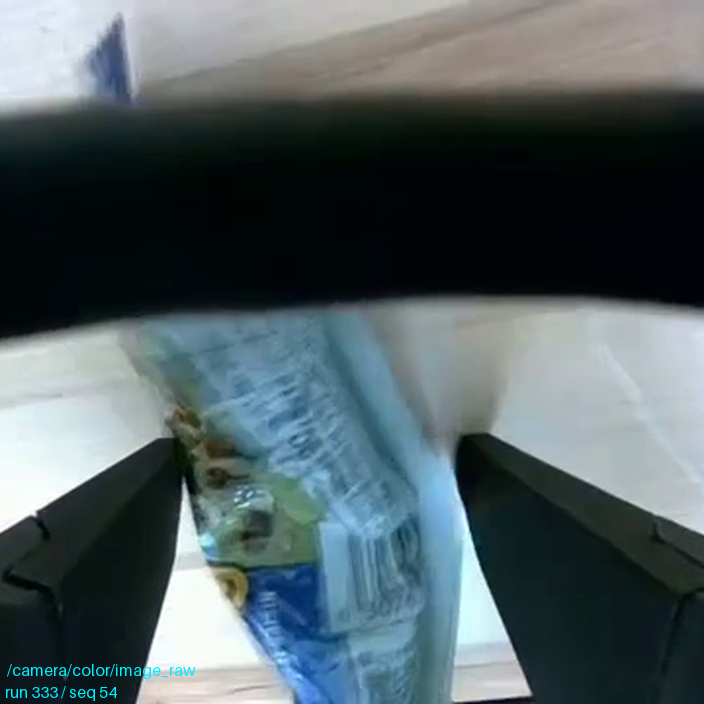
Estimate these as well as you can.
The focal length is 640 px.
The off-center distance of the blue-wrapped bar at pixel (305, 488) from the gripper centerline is 4 millimeters to the left.
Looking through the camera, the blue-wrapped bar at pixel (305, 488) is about 105 millimeters away.
